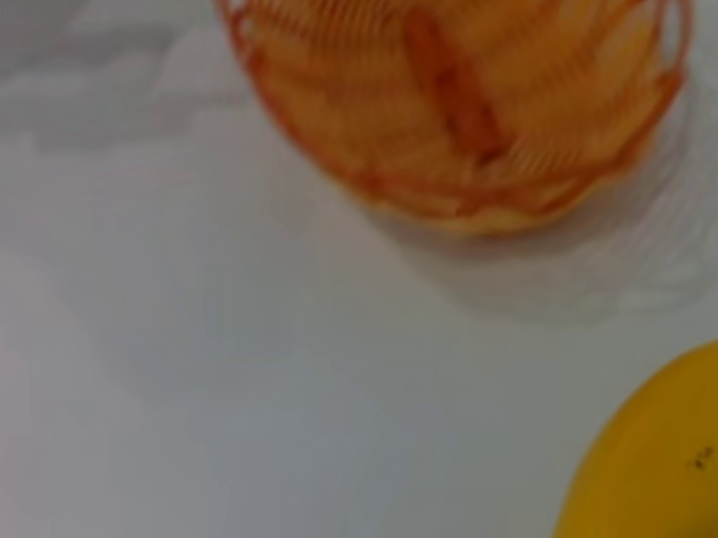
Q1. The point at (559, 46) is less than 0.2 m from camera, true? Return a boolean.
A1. False

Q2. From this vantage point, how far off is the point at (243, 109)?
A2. Roughly 0.348 m from the viewpoint.

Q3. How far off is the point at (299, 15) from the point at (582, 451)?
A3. Best guess: 0.184 m.

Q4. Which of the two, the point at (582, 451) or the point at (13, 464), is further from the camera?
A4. I think the point at (13, 464).

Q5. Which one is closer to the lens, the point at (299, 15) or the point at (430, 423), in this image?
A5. The nearer one is the point at (430, 423).

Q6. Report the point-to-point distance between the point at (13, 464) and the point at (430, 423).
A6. I get 0.119 m.

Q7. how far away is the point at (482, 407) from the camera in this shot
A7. Somewhere near 0.258 m.

